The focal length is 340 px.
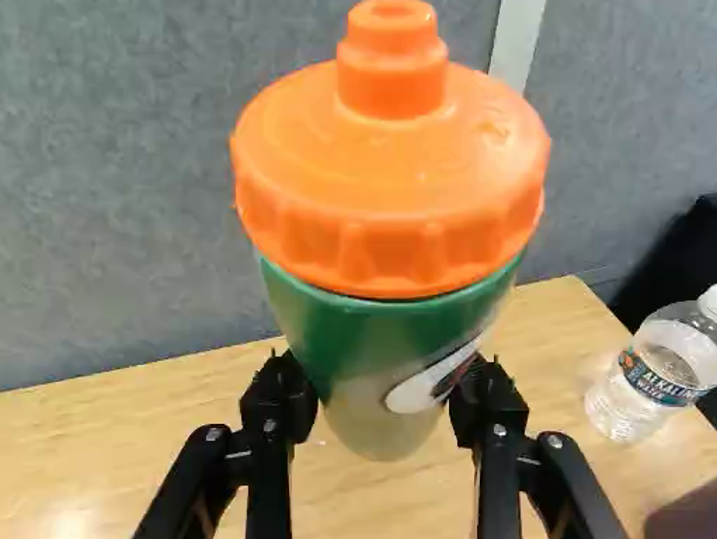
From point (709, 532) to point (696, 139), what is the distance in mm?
440

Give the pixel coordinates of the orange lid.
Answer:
(393, 195)

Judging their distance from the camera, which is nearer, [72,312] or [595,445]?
[595,445]

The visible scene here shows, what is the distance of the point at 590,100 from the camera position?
33.6 cm

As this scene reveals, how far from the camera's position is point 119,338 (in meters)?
0.429

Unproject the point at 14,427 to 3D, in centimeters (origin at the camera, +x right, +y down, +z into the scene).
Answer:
(-38.3, 17.6, 38.3)

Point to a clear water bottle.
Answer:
[665, 364]

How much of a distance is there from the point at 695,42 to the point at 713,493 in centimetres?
40.9

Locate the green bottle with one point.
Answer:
[343, 343]

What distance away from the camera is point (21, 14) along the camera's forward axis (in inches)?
8.91

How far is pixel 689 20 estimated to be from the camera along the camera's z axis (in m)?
0.297

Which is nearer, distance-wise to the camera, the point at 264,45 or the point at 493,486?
the point at 493,486

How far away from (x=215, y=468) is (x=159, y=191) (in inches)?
11.12

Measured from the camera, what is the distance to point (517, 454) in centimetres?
11.1

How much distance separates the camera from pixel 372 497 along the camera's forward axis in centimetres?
30.4

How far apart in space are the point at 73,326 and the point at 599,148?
642 mm

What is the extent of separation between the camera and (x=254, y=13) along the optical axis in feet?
0.818

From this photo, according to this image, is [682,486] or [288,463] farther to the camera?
[682,486]

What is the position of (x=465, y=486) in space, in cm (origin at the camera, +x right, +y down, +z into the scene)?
(10.2, 20.8, 30.4)

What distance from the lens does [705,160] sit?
420 millimetres

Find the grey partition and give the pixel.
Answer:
[104, 148]
